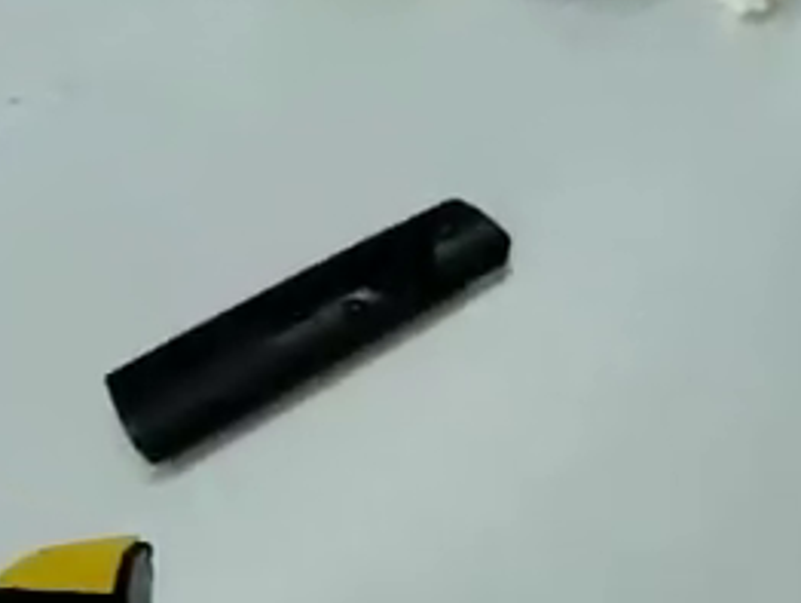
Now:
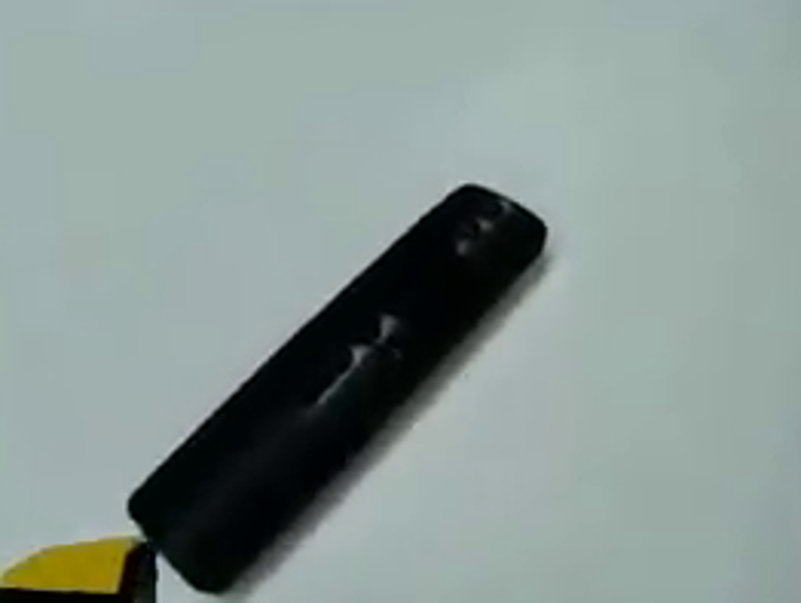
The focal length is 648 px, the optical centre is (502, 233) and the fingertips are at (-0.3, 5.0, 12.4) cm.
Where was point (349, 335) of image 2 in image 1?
[325, 293]
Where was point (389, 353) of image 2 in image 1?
[354, 313]
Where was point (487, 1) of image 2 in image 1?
[528, 66]
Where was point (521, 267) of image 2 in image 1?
[481, 271]
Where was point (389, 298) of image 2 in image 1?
[369, 274]
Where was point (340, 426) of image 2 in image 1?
[295, 360]
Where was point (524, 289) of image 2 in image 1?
[480, 289]
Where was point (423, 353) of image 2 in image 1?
[379, 320]
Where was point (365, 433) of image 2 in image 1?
[313, 368]
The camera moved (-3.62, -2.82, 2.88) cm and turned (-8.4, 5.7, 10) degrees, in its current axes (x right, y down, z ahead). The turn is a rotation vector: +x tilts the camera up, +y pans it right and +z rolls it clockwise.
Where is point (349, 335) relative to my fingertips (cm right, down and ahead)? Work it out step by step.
In image 1: (325, 293)
Lens distortion: small
Corrected for the turn = (325, 293) rotated by (8.4, -5.7, -10) degrees = (260, 235)
Parallax in y = 235 - 335 = -100 px
Pixels from centre = 235 - 233 = 2 px
Depth = (focal length · move down - pixels from centre · move ahead) / parallax = (648 · (-2.82) - 2 · 2.88) / (-100) = (-1827.36 - 5.76) / (-100) = -1833.12 / (-100) = 18.3 cm
Right of the camera ≈ -4.5 cm
Down from the camera ≈ 3.0 cm
From the fingertips = (right, down, depth) - fingertips = (-4.5, 3.0, 18.3) - (-0.3, 5.0, 12.4) = (-4.2, -2.0, 5.9) cm
If I closed now, would that point be between the fingertips? no
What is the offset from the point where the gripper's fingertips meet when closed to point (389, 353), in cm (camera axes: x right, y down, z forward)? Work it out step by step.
In image 1: (354, 313)
Lens distortion: small
Corrected for the turn = (354, 313) rotated by (8.4, -5.7, -10) degrees = (295, 249)
Parallax in y = 249 - 353 = -104 px
Pixels from centre = 249 - 233 = 16 px
Depth = (focal length · move down - pixels from centre · move ahead) / parallax = (648 · (-2.82) - 16 · 2.88) / (-104) = (-1827.36 - 46.08) / (-104) = -1873.44 / (-104) = 18.0 cm
Right of the camera = (x - centre x) · depth / focal length = (389 - 502) · 18.0 / 648 = -3.1 cm
Down from the camera = (y - centre y) · depth / focal length = (353 - 233) · 18.0 / 648 = 3.3 cm
From the fingertips = (right, down, depth) - fingertips = (-3.1, 3.3, 18.0) - (-0.3, 5.0, 12.4) = (-2.8, -1.7, 5.6) cm
If I closed now, would that point be between the fingertips? no
